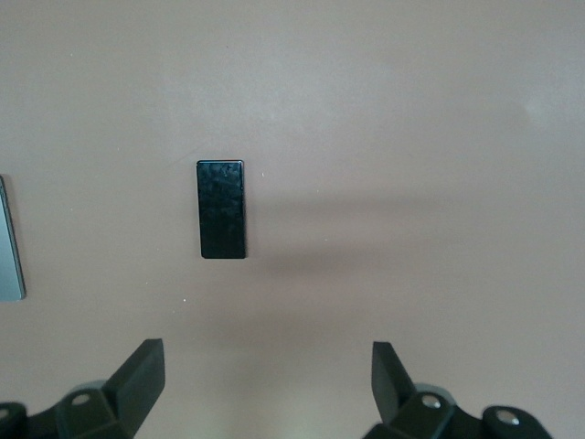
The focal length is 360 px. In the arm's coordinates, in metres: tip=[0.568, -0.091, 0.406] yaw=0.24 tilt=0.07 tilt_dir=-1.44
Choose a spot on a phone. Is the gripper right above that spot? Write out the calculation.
Phone: pixel (220, 177)
Going straight down, the gripper lands at: (287, 212)
Offset right in the image ≈ -0.103 m
Offset up in the image ≈ 0.056 m
Image right, in the arm's axes = (cos(yaw), sin(yaw)) = (cos(0.24), sin(0.24)) = (0.971, 0.238)
Image up, in the arm's axes = (-sin(yaw), cos(yaw)) = (-0.238, 0.971)
Move = offset right × image right + offset up × image up = -0.103 × (0.971, 0.238) + 0.056 × (-0.238, 0.971) = (-0.113, 0.030) m
Goal = tip + move = (0.568, -0.091) + (-0.113, 0.030) = (0.455, -0.061) m
Distance to move = √((-0.113)² + 0.030²) = 0.117 m
Lined up (within 0.02 m)? 0.117 ≥ 0.02, so no
